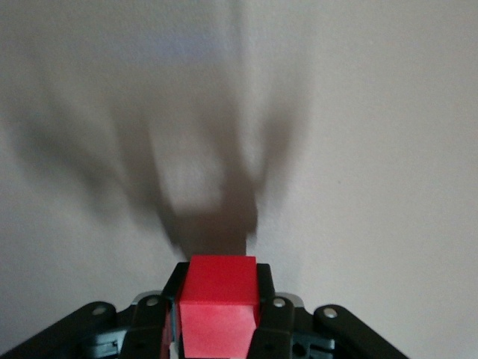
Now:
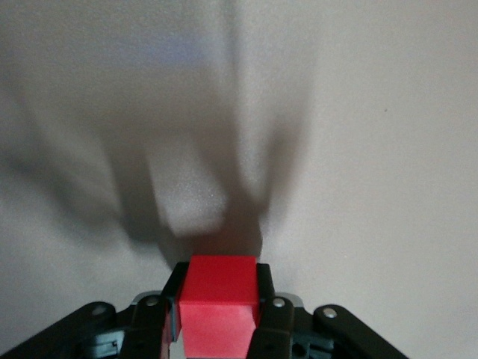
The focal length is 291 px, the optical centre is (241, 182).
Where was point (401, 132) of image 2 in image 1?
[354, 198]
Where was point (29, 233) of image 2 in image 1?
[56, 280]
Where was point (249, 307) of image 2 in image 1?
moved
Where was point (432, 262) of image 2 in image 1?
[397, 298]
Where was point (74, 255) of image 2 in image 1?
[90, 295]
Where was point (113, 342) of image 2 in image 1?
on the gripper
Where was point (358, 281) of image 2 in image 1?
hidden
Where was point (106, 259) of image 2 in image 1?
[116, 298]
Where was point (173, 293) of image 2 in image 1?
on the gripper
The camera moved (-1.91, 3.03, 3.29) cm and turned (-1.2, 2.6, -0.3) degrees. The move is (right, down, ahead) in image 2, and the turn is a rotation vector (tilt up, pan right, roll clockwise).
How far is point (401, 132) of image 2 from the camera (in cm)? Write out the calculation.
Match in image 1: (354, 198)
Lens distortion: small
Without the rotation = (354, 198) rotated by (1.2, -2.6, 0.3) degrees = (339, 192)
Parallax in x = 339 - 401 = -62 px
Pixels from centre = 339 - 241 = 98 px
Depth = (focal length * move right - pixels from centre * move ahead) / parallax = (291 * (-1.91) - 98 * 3.29) / (-62) = (-555.81 - 322.42) / (-62) = -878.23 / (-62) = 14.2 cm
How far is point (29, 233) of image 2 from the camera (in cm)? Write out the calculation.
Match in image 1: (56, 280)
Lens distortion: small
Without the rotation = (56, 280) rotated by (1.2, -2.6, 0.3) degrees = (38, 275)
Parallax in y = 275 - 233 = 42 px
Pixels from centre = 275 - 182 = 93 px
Depth = (focal length * move down - pixels from centre * move ahead) / parallax = (291 * 3.03 - 93 * 3.29) / 42 = (881.73 - 305.97) / 42 = 575.76 / 42 = 13.7 cm
